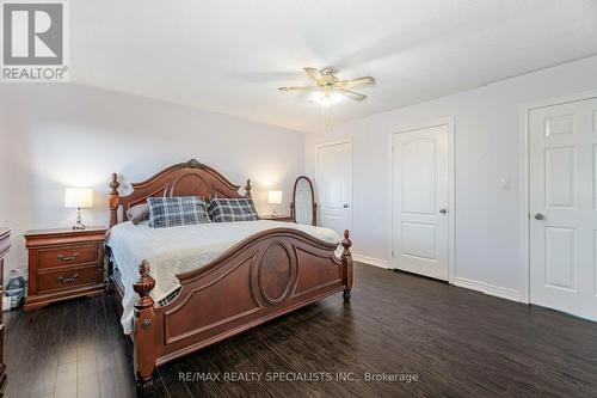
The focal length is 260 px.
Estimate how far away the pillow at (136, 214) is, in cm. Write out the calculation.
Edges: (127, 213), (148, 213)
Actual size ≈ 26.1 cm
Size in the image = 148 - 127 = 21 px
Distance from the camera = focal length · actual size / size in the image = 260 · 26.1 / 21 = 323.1 cm
